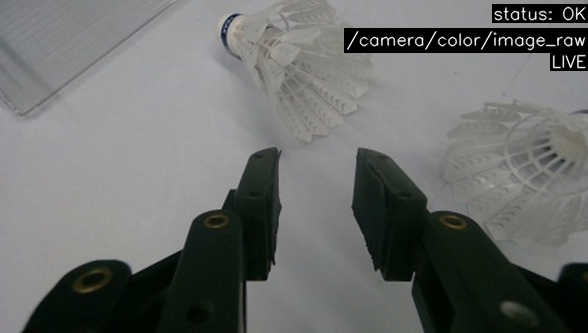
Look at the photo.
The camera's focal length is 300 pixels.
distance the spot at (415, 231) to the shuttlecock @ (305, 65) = 14.4 centimeters
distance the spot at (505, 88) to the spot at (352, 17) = 11.1 centimeters
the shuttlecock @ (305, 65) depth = 19.2 centimeters
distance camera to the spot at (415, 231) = 7.5 centimeters
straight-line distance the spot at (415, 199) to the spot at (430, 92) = 13.4 centimeters
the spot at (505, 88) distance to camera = 18.0 centimeters
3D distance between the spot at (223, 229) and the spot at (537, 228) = 15.4 centimeters
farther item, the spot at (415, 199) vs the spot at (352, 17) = The spot at (352, 17)
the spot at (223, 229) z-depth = 6.9 centimeters
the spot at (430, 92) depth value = 18.4 centimeters
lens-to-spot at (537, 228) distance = 14.4 centimeters
